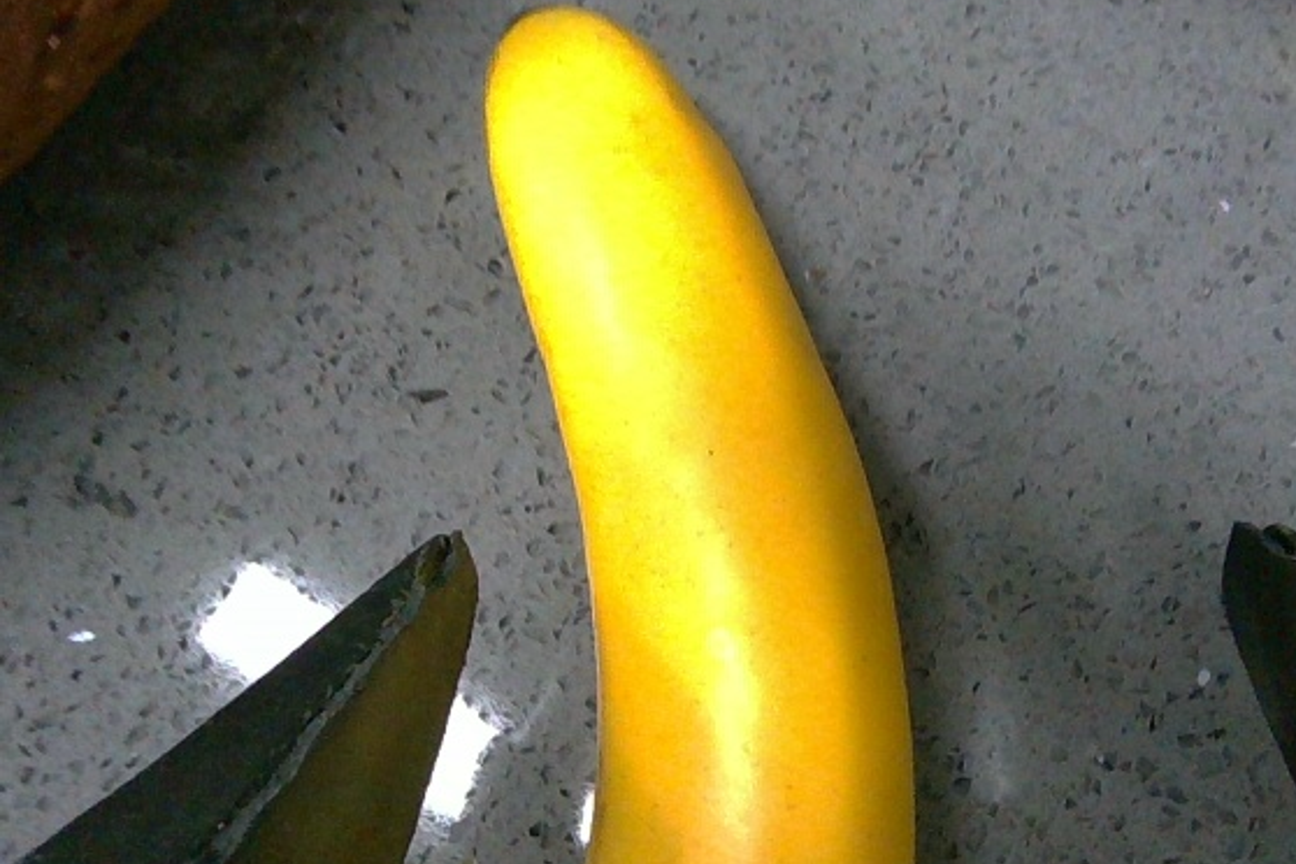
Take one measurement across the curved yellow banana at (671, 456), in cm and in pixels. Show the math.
Actual size ≈ 3.8 cm
Edge pixels: (572, 469), (849, 434)
Apparent size = √((849 - 572)² + (469 - 434)²) = 279 px
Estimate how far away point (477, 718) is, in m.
0.139
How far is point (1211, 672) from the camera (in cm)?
14.2
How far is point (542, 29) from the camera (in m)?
0.144
